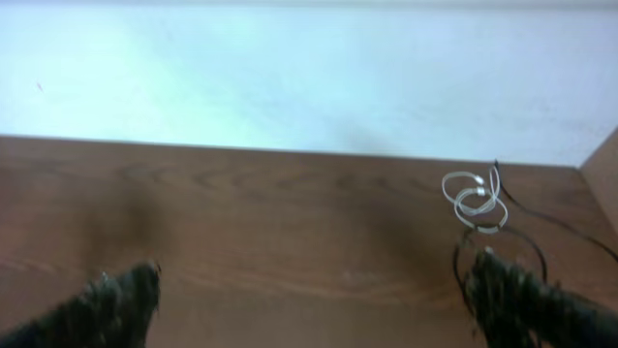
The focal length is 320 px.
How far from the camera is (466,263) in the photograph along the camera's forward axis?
598 mm

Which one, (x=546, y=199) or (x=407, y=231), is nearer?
(x=407, y=231)

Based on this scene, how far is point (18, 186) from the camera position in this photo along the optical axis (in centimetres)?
72.8

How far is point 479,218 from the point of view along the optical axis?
0.660 meters

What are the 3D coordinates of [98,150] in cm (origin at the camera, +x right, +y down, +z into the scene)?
(-54.5, -6.0, 80.2)

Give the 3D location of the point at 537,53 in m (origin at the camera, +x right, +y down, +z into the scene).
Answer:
(0.401, -0.211, 0.550)

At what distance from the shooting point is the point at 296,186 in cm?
72.1

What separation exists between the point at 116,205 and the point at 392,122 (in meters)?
0.640

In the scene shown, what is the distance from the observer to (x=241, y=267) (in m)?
0.599

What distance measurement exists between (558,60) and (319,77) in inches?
16.85

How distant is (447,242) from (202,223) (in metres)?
0.501

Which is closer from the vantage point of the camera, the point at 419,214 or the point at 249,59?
the point at 249,59

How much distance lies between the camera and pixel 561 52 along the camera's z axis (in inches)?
21.51

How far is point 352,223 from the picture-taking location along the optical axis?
657 millimetres

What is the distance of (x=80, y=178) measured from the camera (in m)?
0.741

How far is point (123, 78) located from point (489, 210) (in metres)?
0.833

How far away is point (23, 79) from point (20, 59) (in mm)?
57

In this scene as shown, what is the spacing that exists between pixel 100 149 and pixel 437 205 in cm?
83.7

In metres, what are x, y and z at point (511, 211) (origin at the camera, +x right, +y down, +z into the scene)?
(0.433, 0.081, 0.670)

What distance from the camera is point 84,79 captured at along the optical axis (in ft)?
2.220

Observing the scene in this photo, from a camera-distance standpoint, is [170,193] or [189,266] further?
[170,193]
